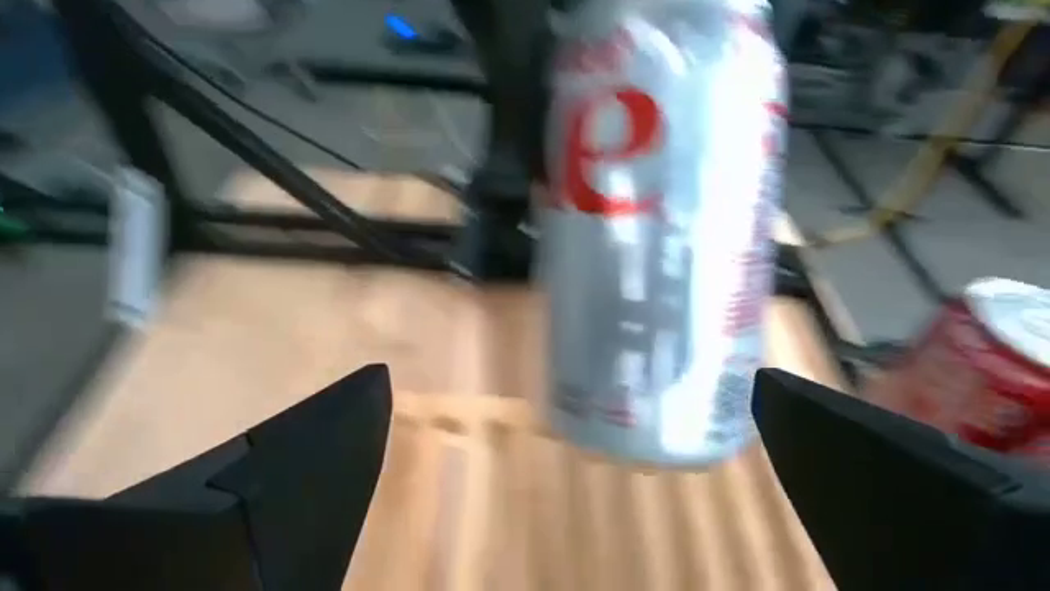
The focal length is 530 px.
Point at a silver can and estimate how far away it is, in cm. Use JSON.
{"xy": [668, 109], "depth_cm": 13.1}
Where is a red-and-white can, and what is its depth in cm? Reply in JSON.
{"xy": [968, 383], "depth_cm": 22.1}
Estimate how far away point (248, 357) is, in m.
0.51
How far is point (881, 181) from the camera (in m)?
2.55
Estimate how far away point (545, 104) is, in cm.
14.9
